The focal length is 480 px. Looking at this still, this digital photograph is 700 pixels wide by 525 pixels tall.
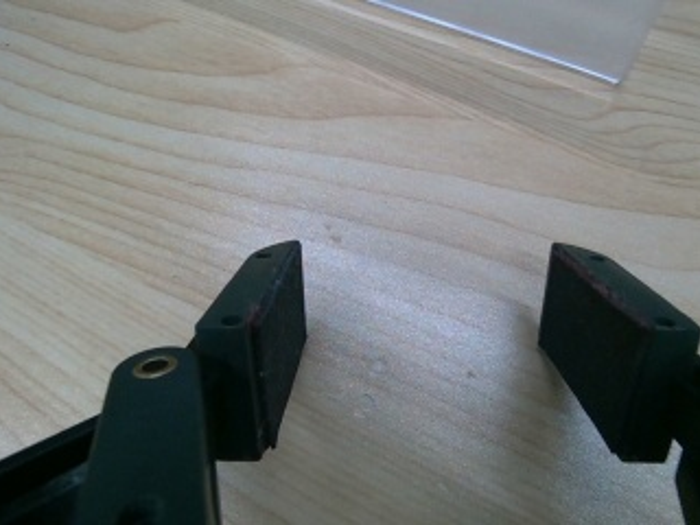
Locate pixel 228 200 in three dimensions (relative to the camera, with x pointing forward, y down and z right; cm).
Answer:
(13.5, -1.7, -3.3)

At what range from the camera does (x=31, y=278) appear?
126 millimetres

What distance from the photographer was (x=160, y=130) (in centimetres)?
14.9

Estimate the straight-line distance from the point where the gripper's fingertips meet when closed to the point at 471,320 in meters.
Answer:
0.014

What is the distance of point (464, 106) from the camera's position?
0.482ft

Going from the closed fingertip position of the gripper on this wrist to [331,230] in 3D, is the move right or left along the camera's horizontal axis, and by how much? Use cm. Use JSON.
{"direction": "left", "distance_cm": 2.2}

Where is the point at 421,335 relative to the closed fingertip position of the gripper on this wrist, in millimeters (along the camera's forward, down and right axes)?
(1, 11, -1)

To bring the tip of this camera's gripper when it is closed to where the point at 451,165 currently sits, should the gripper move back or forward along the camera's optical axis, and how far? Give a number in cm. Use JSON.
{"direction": "forward", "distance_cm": 2.5}

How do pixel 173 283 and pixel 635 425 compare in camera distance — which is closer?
pixel 635 425

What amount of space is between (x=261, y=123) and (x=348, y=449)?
0.099 m

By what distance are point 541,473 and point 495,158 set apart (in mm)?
85

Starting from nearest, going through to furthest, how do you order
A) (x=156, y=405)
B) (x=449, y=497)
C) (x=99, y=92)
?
(x=156, y=405) → (x=449, y=497) → (x=99, y=92)

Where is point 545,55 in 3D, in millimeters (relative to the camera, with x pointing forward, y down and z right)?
(155, -70, 66)

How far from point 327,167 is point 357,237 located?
0.084ft

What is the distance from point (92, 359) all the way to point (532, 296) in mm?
106

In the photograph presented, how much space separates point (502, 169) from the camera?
13.5cm

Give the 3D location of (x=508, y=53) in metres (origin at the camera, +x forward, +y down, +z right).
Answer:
(0.157, -0.071, 0.054)

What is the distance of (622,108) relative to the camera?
0.144 m

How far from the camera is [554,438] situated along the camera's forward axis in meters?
0.099

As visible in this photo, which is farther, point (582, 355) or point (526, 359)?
point (526, 359)

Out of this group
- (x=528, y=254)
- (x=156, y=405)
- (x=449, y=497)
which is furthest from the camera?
(x=528, y=254)

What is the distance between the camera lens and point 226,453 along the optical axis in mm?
73

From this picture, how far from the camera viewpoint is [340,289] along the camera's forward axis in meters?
0.120

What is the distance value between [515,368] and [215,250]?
0.081 m

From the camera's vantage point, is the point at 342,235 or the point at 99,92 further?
the point at 99,92

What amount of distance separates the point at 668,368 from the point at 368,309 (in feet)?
0.219

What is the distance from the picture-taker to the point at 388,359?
0.110m
